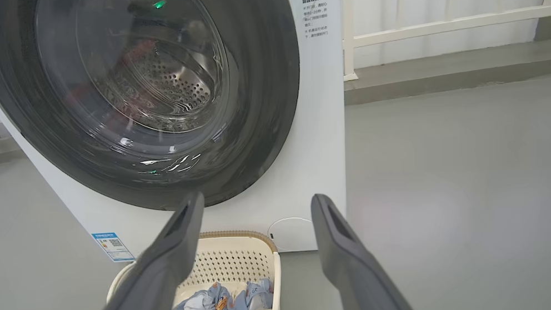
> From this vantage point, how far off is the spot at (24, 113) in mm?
It's about 394 millimetres away.
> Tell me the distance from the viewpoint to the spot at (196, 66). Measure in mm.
About 423 millimetres.
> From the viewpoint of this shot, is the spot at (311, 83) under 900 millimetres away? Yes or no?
yes
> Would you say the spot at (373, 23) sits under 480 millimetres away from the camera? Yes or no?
no
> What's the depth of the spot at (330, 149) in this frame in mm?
It's roughly 453 millimetres from the lens.
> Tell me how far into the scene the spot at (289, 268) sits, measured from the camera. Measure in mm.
Maybe 589 millimetres.
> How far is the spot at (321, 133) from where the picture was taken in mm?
438 millimetres from the camera.
